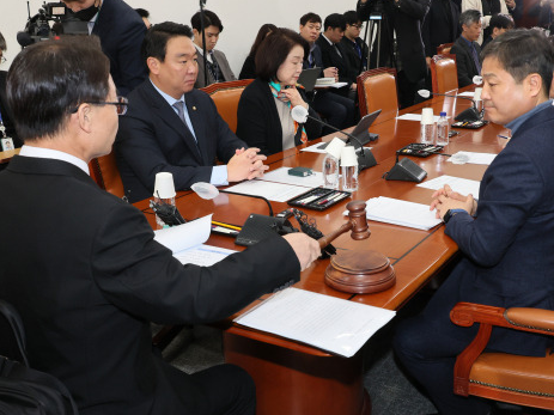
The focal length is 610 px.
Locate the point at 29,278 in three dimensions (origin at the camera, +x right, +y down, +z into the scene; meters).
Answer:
(-0.46, 0.13, 1.15)

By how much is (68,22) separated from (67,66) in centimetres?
156

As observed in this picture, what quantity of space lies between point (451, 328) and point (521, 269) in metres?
0.27

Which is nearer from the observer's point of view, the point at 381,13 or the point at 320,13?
the point at 381,13

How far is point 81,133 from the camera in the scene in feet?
4.10

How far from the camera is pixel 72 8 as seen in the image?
292 centimetres

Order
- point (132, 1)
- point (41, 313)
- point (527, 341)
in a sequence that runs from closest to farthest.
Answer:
point (41, 313) < point (527, 341) < point (132, 1)

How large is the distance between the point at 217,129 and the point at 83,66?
1.69 m

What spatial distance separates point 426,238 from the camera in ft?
5.89

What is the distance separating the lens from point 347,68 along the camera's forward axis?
640 cm

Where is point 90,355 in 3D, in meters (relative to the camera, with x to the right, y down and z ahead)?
(-0.35, 0.28, 1.19)

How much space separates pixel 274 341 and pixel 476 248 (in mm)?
681

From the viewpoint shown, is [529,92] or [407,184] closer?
[529,92]

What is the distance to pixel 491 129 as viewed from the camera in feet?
11.0

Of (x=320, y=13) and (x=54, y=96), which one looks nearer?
(x=54, y=96)

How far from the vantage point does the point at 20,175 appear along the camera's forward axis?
47.2 inches

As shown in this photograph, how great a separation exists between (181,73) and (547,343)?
169 centimetres

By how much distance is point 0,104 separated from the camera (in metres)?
3.69

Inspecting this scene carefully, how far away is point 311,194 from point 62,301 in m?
1.18

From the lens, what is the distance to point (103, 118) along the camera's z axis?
1.28m

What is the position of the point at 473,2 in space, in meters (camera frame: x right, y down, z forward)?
(2.36, -2.46, 7.26)

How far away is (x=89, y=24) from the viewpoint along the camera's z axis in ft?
9.70

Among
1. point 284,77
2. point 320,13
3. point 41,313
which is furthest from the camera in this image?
point 320,13
